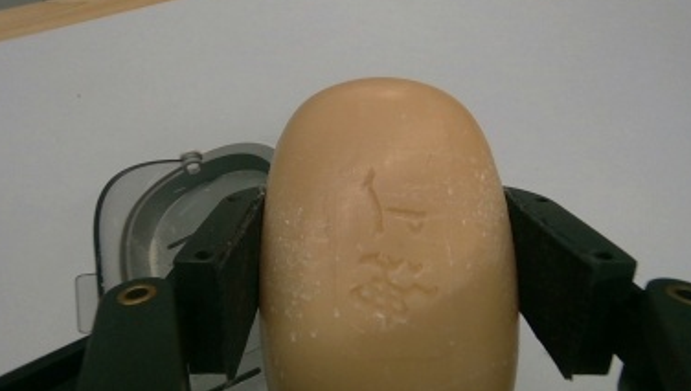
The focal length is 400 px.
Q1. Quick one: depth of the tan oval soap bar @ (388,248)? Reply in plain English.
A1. From where the picture was taken, the tan oval soap bar @ (388,248) is about 2.9 in away.

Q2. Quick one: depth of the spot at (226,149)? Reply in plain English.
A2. The image puts the spot at (226,149) at a depth of 7.2 in.

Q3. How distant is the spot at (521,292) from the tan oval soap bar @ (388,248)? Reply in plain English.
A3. The estimated distance from the spot at (521,292) to the tan oval soap bar @ (388,248) is 1.4 in.

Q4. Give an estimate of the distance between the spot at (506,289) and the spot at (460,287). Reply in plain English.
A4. The distance of the spot at (506,289) from the spot at (460,287) is about 0.5 in.

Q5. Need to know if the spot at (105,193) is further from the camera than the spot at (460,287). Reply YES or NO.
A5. YES.

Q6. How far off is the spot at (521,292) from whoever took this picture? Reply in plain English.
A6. Seen from the camera, the spot at (521,292) lies at a depth of 3.4 in.

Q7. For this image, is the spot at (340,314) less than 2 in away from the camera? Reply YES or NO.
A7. NO.

